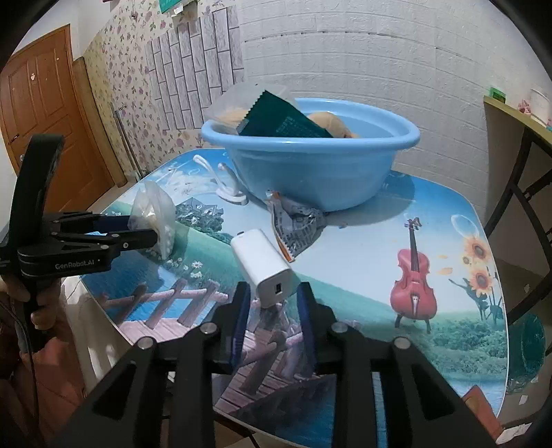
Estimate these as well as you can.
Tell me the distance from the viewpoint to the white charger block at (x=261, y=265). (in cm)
13.3

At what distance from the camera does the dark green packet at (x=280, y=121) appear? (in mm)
140

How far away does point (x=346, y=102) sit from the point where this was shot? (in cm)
28.4

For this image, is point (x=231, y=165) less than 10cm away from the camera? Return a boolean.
False

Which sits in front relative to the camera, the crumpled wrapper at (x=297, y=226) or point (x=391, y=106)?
crumpled wrapper at (x=297, y=226)

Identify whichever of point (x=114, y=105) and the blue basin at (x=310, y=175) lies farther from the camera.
point (x=114, y=105)

